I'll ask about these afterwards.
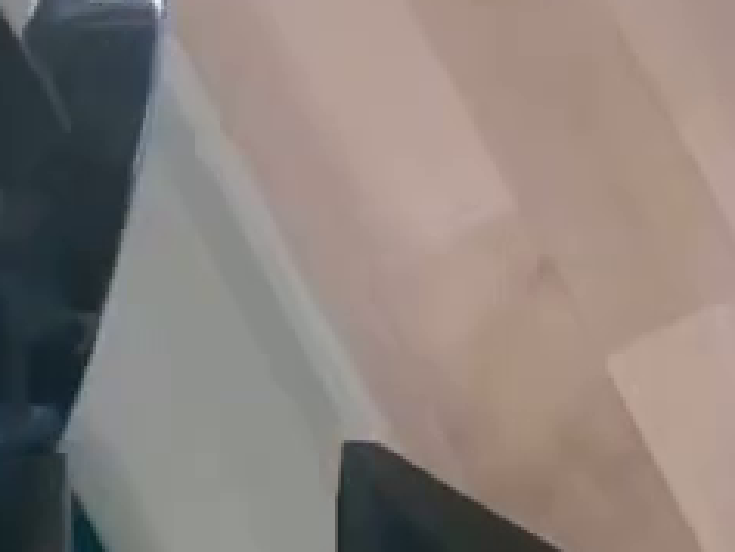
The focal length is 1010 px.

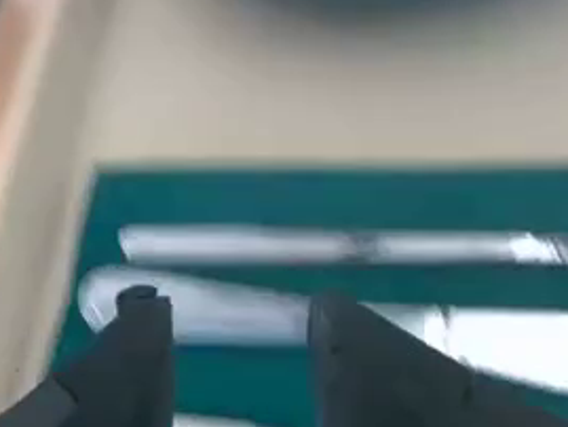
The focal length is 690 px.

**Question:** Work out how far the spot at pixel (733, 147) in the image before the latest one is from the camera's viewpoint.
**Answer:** 30.9 centimetres

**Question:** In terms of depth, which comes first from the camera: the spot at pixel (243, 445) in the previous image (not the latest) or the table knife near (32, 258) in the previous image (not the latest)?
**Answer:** The table knife near (32, 258) in the previous image (not the latest)

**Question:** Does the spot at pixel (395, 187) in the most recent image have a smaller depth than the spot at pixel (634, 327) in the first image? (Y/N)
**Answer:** Y

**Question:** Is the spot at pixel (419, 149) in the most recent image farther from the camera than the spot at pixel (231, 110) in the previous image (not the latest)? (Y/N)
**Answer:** N

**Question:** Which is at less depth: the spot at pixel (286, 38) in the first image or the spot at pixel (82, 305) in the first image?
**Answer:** The spot at pixel (82, 305) in the first image

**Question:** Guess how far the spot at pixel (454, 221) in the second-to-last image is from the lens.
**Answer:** 30.3 centimetres

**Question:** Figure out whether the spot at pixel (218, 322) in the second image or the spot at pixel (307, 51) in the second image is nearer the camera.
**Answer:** The spot at pixel (218, 322) in the second image

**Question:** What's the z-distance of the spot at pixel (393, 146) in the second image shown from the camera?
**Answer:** 23.2 centimetres

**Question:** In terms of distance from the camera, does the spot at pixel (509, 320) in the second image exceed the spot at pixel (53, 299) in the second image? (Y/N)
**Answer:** N

